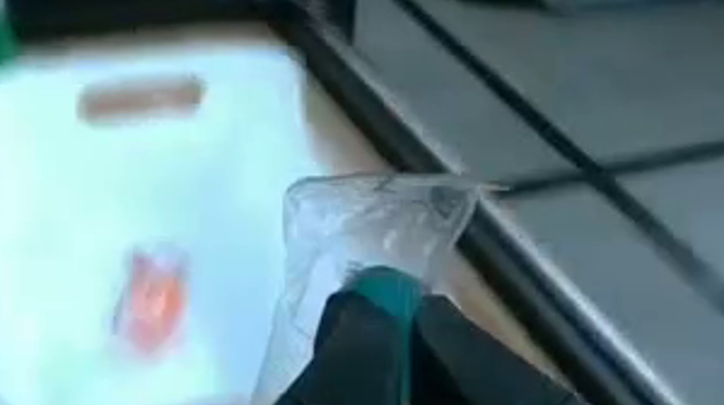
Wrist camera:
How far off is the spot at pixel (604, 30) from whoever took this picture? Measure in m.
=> It's about 2.618m away.
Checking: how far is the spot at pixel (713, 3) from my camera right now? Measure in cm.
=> The spot at pixel (713, 3) sits about 291.1cm away.
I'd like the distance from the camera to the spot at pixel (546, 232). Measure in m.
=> 1.776m or so.
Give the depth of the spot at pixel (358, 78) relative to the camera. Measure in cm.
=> It's 48.4cm away.
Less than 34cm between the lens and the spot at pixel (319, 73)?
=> no
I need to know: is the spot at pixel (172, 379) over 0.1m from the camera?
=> yes
